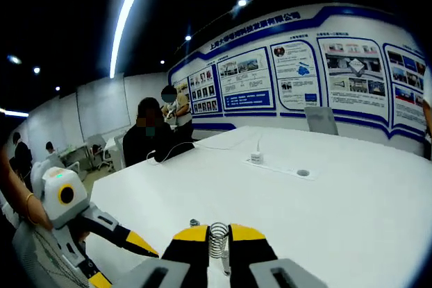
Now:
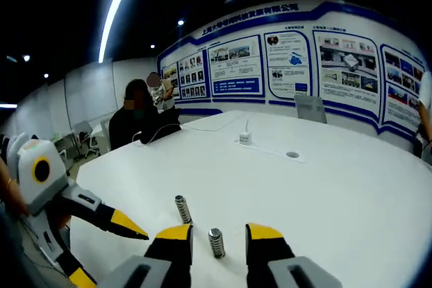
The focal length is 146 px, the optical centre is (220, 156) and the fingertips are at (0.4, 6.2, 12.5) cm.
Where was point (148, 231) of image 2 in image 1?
[159, 250]
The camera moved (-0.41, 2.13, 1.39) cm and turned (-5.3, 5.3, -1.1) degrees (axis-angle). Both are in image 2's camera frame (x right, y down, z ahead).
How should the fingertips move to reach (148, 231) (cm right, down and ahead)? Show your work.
In image 1: (159, 250)
Lens distortion: too large to triangulate
Estimated depth ≈ 20.2 cm
Right of the camera ≈ -12.1 cm
Down from the camera ≈ 12.7 cm
From the fingertips = (right, down, depth) - fingertips = (-12.1, 12.7, 20.2) - (0.4, 6.2, 12.5) = (-12.5, 6.5, 7.7) cm
Between the fingers? no
